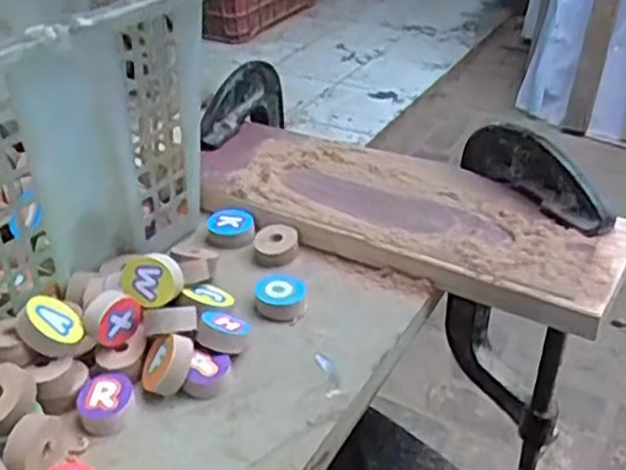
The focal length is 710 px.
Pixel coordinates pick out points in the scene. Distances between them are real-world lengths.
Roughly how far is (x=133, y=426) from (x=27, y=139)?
0.495 ft

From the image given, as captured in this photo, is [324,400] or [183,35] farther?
[183,35]

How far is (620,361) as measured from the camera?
1.399 metres

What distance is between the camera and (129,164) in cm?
41.3

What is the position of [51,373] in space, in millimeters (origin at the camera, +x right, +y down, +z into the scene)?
(-127, 67, 341)

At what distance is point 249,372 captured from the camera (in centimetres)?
37.1

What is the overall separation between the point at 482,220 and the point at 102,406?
24.5 cm

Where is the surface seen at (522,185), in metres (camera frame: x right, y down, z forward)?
(0.133, -0.032, 0.462)

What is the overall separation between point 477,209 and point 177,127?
19.3 cm

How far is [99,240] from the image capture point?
1.386ft

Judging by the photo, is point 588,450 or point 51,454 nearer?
point 51,454

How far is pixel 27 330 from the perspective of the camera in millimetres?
342

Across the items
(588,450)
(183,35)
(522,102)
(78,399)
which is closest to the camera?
(78,399)

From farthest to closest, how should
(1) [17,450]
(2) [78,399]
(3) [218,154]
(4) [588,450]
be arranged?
(4) [588,450], (3) [218,154], (2) [78,399], (1) [17,450]

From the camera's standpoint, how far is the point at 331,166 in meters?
0.508

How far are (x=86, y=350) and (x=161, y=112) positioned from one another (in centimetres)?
14.1

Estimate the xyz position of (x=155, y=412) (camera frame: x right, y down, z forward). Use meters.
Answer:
(-0.078, 0.088, 0.351)

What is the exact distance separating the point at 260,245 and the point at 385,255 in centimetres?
7.9

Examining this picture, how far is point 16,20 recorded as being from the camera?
1.776ft

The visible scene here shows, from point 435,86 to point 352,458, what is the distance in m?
2.458

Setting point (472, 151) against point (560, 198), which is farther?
point (472, 151)

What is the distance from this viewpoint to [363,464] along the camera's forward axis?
18.62 inches

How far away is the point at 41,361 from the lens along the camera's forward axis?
13.61 inches
